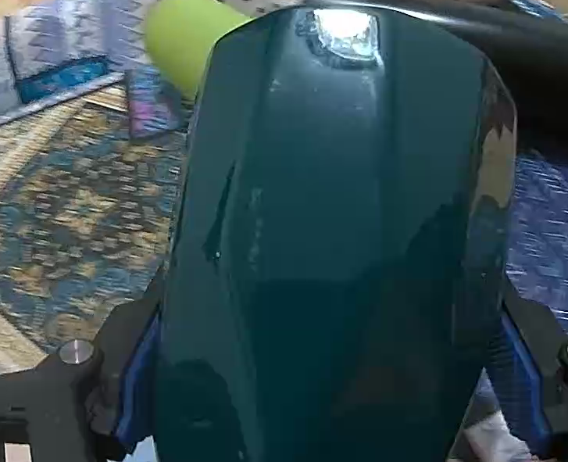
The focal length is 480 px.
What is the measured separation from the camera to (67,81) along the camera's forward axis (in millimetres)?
455

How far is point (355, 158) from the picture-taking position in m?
0.06

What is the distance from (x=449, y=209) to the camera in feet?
0.22

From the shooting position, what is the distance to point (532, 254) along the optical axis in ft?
0.65

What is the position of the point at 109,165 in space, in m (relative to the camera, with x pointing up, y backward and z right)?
(0.036, -0.275, -0.106)

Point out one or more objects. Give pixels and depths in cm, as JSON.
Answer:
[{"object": "dark teal faceted cup", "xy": [340, 255], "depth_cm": 6.3}]

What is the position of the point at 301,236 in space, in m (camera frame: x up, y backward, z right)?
(-0.001, -0.064, 0.002)

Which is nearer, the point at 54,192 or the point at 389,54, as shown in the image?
the point at 389,54

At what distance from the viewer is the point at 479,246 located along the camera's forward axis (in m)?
0.07

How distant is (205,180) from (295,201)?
0.055ft

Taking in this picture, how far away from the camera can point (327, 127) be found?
0.07 m

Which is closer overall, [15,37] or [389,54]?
[389,54]

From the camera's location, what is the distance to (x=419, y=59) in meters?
0.07

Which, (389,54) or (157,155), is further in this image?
(157,155)

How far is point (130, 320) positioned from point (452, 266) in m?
0.06

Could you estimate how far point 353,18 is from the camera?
0.07 m

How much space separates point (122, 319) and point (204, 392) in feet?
0.09

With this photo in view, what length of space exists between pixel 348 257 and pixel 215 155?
2.7cm
